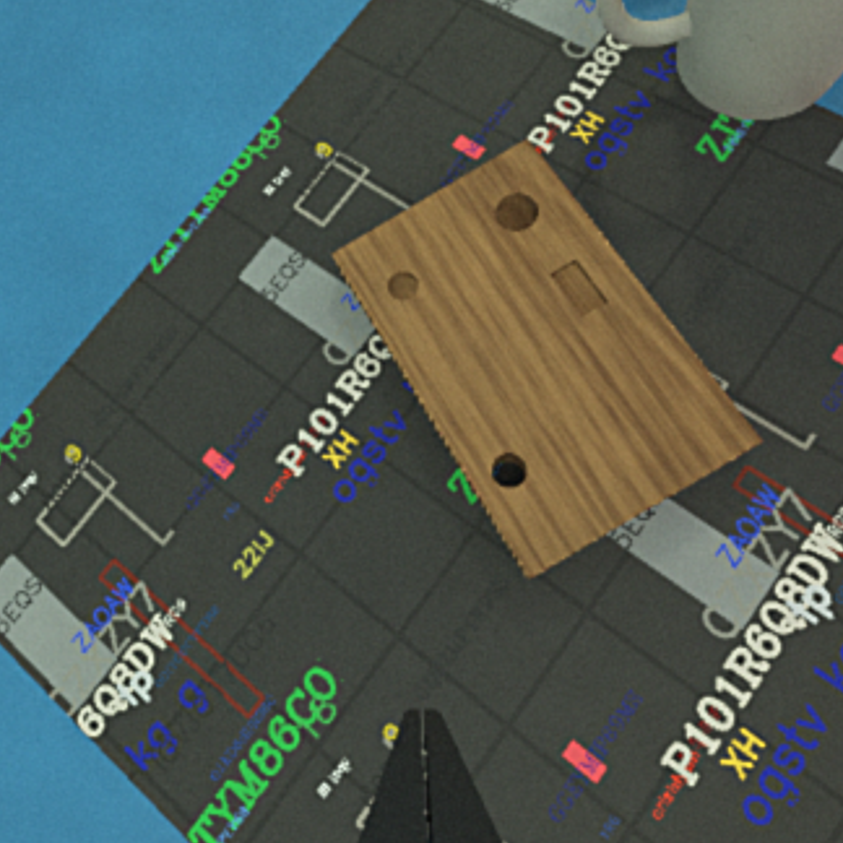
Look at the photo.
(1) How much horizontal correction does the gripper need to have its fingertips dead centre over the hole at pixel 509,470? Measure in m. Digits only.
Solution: 0.064
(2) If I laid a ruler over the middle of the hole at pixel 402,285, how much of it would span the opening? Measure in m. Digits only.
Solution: 0.014
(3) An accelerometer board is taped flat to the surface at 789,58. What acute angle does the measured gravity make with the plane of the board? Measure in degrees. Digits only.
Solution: 5
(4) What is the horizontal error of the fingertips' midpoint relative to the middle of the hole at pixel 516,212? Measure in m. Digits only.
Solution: 0.176
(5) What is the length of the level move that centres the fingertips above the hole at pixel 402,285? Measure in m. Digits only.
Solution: 0.144
